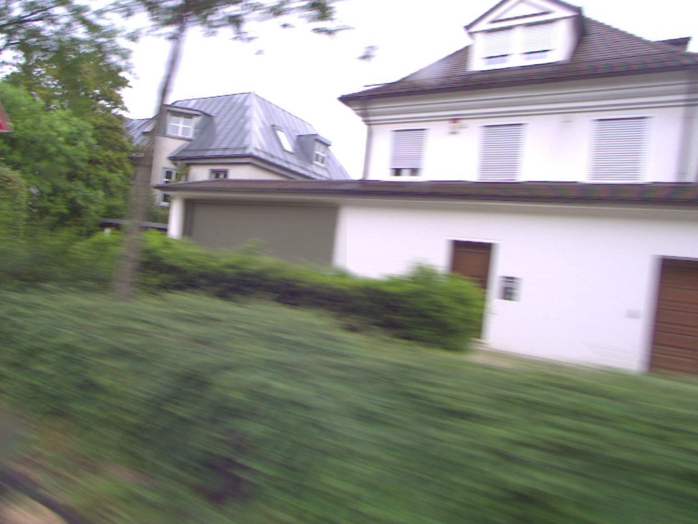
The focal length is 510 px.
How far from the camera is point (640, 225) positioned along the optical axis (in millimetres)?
10555

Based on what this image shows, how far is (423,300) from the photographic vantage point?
6.13 metres

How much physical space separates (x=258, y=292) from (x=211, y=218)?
9.93 meters

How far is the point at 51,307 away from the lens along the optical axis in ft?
14.4

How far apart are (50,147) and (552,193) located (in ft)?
52.6

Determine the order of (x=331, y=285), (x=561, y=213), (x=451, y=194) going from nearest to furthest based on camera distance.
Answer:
1. (x=331, y=285)
2. (x=561, y=213)
3. (x=451, y=194)

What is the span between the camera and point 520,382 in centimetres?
786

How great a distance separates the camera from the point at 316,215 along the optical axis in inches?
559

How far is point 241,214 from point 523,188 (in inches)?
322

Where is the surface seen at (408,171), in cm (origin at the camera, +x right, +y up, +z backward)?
(164, 246, -1474)

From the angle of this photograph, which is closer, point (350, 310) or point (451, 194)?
point (350, 310)

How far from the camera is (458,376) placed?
743cm

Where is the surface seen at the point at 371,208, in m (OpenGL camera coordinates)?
(0.55, 1.35, -13.41)

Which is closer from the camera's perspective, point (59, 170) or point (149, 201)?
point (149, 201)

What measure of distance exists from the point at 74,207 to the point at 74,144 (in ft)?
7.67

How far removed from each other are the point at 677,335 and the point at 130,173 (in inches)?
783

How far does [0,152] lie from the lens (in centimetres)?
1591

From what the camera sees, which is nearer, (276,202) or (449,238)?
(449,238)

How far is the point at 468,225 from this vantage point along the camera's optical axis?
12143 millimetres

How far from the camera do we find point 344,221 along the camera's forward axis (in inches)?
542

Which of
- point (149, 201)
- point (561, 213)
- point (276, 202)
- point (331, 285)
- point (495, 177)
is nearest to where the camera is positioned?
point (149, 201)

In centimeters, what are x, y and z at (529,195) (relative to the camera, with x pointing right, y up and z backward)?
(386, 138, -1146)

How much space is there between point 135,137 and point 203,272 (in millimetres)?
22307
